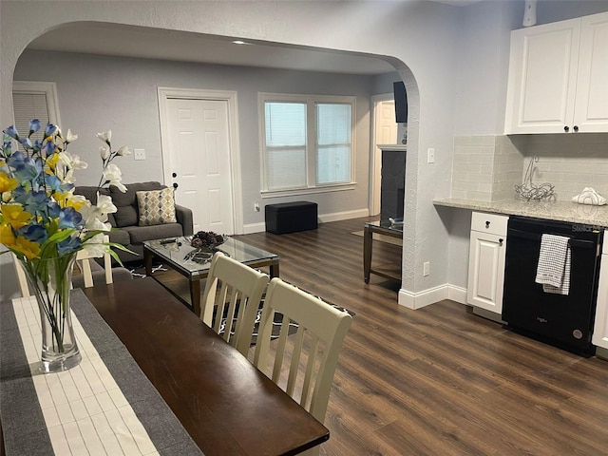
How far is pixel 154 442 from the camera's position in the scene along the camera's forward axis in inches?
39.7

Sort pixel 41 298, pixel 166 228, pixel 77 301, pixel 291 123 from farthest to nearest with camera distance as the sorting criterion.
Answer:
pixel 291 123 → pixel 166 228 → pixel 77 301 → pixel 41 298

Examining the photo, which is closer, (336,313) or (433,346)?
(336,313)

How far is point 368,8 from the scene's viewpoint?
3.11 metres

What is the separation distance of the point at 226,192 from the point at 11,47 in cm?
469

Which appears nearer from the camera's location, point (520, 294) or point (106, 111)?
point (520, 294)

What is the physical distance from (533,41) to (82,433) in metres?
3.59

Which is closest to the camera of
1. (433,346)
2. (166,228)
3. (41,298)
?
(41,298)

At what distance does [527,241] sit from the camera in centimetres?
311

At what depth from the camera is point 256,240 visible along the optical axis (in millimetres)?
6461

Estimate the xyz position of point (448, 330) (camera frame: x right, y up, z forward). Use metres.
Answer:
(1.08, -0.76, 3.40)

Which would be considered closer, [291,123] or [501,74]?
[501,74]

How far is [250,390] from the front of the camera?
4.01ft

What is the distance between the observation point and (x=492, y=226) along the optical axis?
11.0 feet

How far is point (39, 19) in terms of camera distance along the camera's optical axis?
2045mm

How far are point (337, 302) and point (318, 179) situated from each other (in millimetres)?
3956

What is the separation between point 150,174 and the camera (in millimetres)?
6004

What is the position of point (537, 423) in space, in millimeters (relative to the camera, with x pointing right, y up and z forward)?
(1164, -975, 2283)

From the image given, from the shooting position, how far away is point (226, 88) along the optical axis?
6.39m

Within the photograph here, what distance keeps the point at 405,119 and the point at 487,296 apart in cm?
186

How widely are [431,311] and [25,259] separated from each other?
3.21 meters

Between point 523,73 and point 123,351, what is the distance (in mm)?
3284

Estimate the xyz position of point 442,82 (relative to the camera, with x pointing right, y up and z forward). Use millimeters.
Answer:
(1100, 1161, 3641)
